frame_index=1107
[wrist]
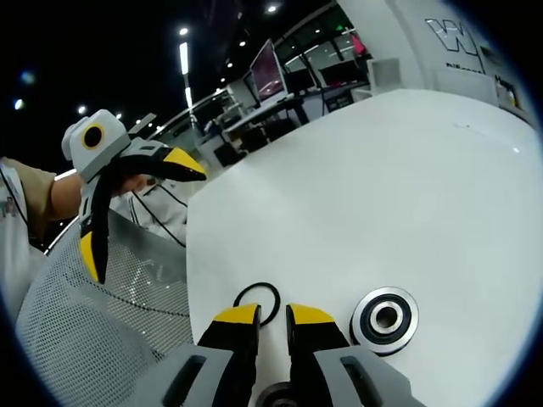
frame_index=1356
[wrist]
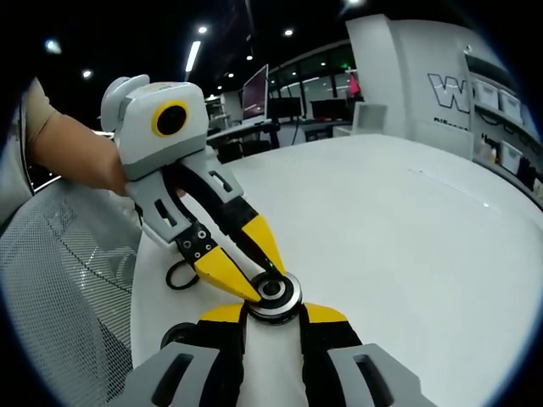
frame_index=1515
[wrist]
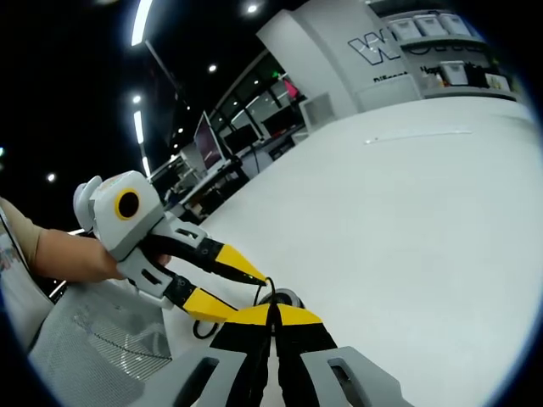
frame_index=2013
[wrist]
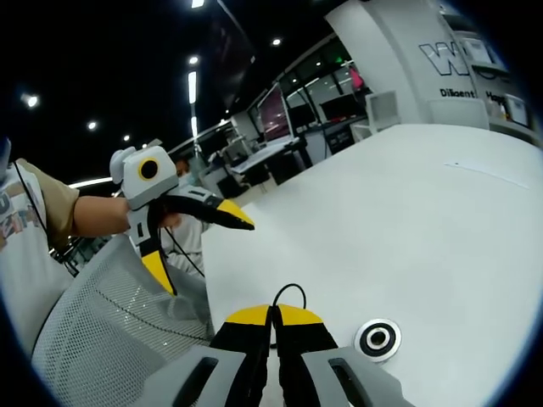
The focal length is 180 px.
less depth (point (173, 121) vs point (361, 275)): point (361, 275)
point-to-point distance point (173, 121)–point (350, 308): 453.0 centimetres
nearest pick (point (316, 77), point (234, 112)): point (316, 77)
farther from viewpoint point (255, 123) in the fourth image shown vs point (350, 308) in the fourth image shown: point (255, 123) in the fourth image shown
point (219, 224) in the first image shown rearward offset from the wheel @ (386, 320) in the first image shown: 20.8 centimetres
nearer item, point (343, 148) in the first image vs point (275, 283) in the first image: point (275, 283) in the first image
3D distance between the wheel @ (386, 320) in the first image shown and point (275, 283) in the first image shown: 10.0 centimetres
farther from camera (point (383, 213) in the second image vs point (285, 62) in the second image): point (285, 62) in the second image
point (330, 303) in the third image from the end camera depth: 12.3 centimetres
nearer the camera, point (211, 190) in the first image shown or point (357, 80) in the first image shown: point (211, 190) in the first image shown
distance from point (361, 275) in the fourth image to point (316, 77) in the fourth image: 397.1 centimetres
